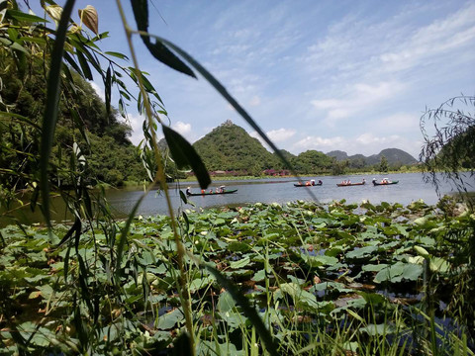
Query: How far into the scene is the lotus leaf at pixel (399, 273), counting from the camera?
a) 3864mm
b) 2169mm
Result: a)
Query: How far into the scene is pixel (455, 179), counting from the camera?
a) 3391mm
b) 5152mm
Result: a)
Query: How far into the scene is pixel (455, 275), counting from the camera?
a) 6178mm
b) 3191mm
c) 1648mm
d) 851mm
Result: b)
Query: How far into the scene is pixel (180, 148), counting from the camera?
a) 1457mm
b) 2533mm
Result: b)
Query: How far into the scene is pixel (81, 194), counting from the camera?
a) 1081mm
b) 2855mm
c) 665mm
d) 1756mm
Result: b)
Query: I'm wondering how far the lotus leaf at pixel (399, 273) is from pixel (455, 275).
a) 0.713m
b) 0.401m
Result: a)
